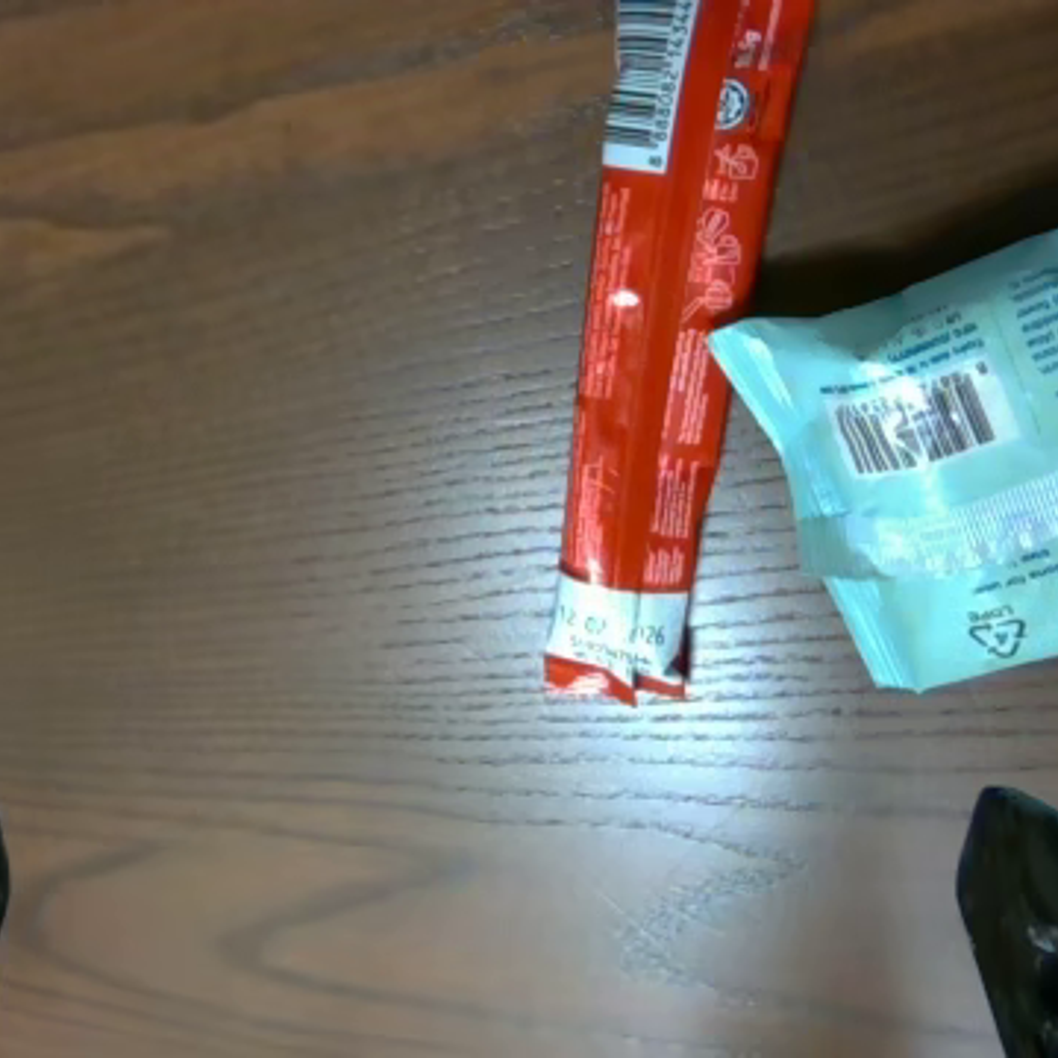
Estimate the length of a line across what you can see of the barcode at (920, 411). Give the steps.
True span ~ 1.4 cm
Edges: (911, 381), (935, 459)
Span in the image = sqrt((935 - 911)**2 + (459 - 381)**2) = 82 px
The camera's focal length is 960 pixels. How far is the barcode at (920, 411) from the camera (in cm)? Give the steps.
Distance = focal length * true span / span in the image = 960 * 1.4 / 82 = 16.4 cm
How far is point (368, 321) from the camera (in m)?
0.208
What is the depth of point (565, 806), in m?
0.248
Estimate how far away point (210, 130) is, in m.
0.200
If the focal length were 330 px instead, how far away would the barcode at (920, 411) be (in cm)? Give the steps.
Distance = focal length * true span / span in the image = 330 * 1.4 / 82 = 5.6 cm
